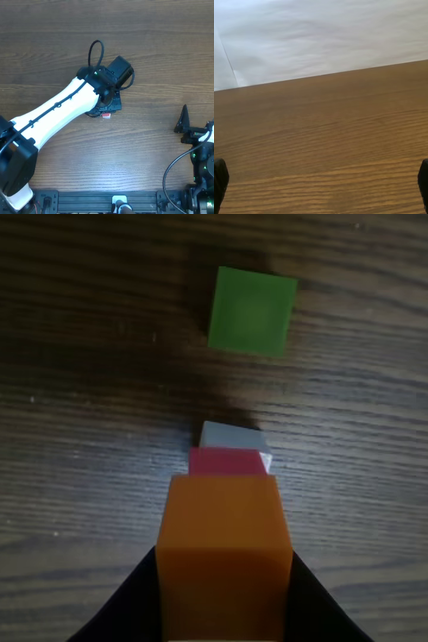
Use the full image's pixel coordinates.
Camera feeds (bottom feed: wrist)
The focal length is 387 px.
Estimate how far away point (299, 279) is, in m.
0.150
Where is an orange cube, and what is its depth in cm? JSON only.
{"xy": [225, 516], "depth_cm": 8.1}
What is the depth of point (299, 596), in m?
0.072
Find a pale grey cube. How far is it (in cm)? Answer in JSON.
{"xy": [232, 436], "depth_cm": 15.7}
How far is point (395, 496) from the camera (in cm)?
18.4
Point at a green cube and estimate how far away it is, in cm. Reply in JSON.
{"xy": [251, 312], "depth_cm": 12.6}
